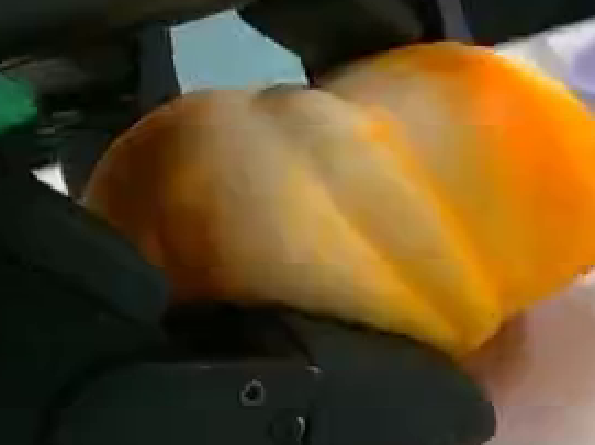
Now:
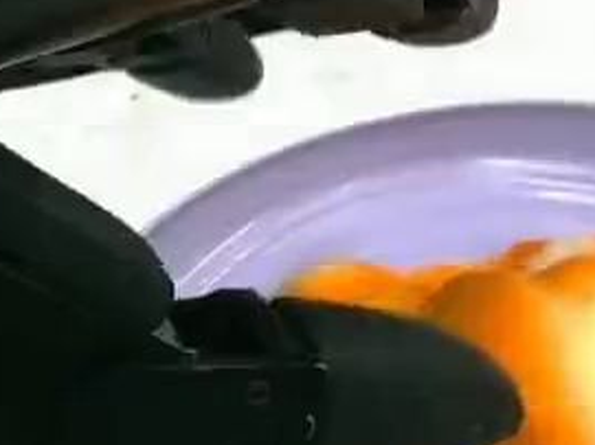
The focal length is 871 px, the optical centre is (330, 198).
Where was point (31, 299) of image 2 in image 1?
on the gripper
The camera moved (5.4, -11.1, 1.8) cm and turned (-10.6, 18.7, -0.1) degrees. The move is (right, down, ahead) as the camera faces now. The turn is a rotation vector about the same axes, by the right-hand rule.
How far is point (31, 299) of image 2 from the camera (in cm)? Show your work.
Match in image 1: it moves with the camera, so can't triangulate
Depth by eye ≈ 8.4 cm
